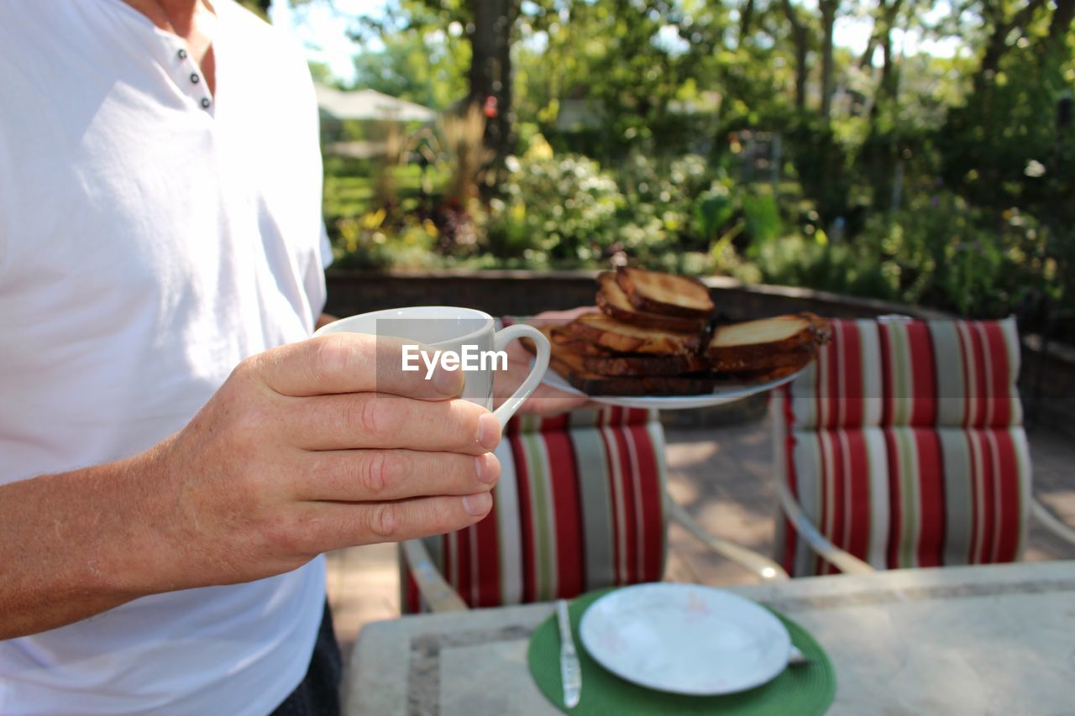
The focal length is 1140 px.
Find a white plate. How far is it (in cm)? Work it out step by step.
Pixel: (672, 401)
Edges: (543, 382), (793, 379)
Apparent size = √((793 − 543)² + (382 − 379)²) = 250 px
True size ≈ 22.2 cm
Distance from the camera = focal length × true size ÷ apparent size = 1140 × 22.2 ÷ 250 = 101.2 cm
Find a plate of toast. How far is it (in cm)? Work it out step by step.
Pixel: (674, 347)
Edges: (549, 342), (826, 340)
Apparent size = √((826 − 549)² + (342 − 340)²) = 277 px
True size ≈ 27.1 cm
Distance from the camera = focal length × true size ÷ apparent size = 1140 × 27.1 ÷ 277 = 111.5 cm
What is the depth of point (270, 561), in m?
0.698
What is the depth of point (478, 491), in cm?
69.4
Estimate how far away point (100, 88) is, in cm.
87.3
